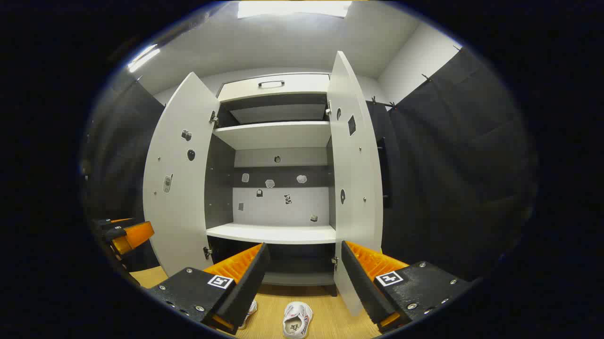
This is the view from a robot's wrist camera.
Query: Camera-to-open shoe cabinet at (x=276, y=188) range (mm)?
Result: 735
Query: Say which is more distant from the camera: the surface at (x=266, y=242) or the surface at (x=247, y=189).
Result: surface at (x=247, y=189)
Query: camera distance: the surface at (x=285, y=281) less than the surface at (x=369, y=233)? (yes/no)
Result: No
